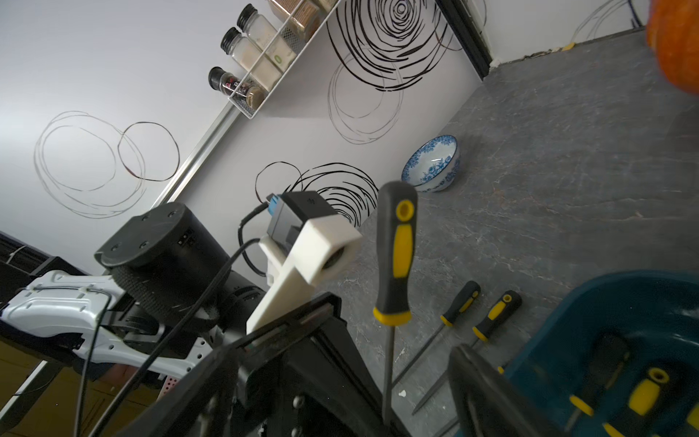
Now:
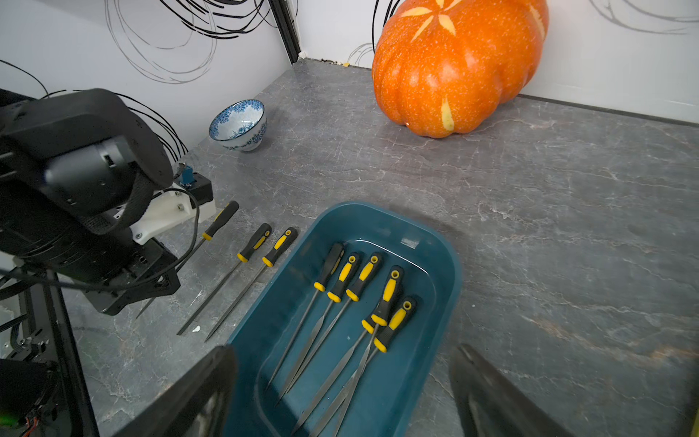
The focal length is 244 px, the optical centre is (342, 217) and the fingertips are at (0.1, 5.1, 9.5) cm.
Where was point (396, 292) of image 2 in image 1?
out of view
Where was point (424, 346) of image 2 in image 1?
out of view
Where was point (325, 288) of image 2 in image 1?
[594, 412]
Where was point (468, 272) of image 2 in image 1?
out of view
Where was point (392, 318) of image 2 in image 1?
out of view
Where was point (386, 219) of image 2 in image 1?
out of view
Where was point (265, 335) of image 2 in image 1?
out of view
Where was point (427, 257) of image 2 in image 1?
out of view
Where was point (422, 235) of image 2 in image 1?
out of view
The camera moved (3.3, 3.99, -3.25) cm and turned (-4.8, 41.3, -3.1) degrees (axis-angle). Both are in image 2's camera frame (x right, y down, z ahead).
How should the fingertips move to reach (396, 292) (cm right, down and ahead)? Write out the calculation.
Match in image 1: out of view, so can't triangulate
Depth by eye ≈ 26.3 cm
Right of the camera ≈ 5.9 cm
Down from the camera ≈ 7.5 cm
Offset = (right, down, depth) - fingertips = (5.9, 7.5, 26.3) - (0.1, 5.1, 9.5) = (5.8, 2.4, 16.8) cm
Is that point where the fingertips would close? no
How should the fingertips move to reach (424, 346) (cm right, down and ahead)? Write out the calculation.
Match in image 1: out of view, so can't triangulate
Depth by eye ≈ 24.0 cm
Right of the camera ≈ 8.1 cm
Down from the camera ≈ 11.8 cm
Offset = (right, down, depth) - fingertips = (8.1, 11.8, 24.0) - (0.1, 5.1, 9.5) = (8.0, 6.7, 14.5) cm
Is that point where the fingertips would close? no
